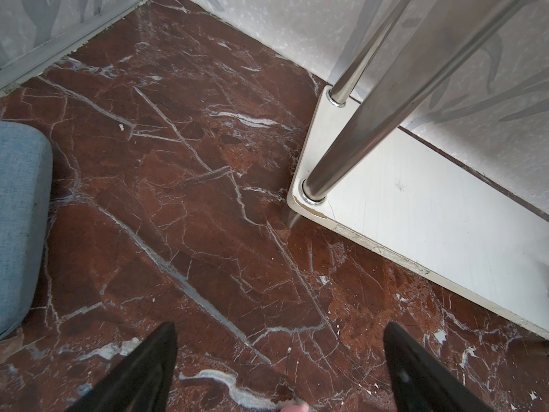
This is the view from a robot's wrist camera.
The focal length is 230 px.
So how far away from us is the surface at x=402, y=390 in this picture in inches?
Its depth is about 3.1 inches.

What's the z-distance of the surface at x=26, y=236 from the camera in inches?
About 6.8 inches.

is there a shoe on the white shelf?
No, there's no shoe visible on the white shelf.

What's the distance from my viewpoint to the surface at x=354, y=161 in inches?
Close to 6.9 inches.

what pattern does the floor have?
reddish-brown marble with pale veins

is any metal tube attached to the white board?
yes, two shiny tubes

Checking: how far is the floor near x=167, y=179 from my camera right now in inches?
10.2 inches or so.

